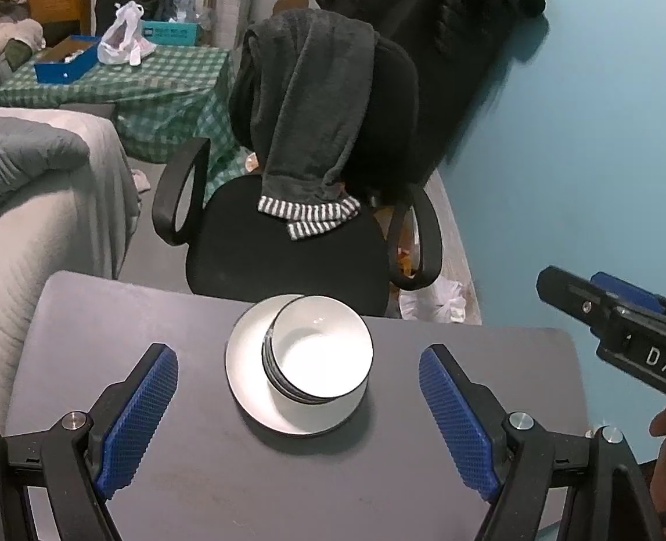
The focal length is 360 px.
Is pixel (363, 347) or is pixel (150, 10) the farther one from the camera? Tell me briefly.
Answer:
Pixel (150, 10) is the more distant one.
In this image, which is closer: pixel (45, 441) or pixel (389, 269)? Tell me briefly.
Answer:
Looks like pixel (45, 441).
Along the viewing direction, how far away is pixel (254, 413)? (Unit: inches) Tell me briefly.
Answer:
It's about 14.5 inches away.
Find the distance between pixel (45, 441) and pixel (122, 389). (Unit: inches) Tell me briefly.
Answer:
approx 1.3 inches
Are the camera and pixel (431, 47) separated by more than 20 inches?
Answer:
yes
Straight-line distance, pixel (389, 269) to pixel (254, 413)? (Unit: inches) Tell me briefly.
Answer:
About 23.2 inches apart.
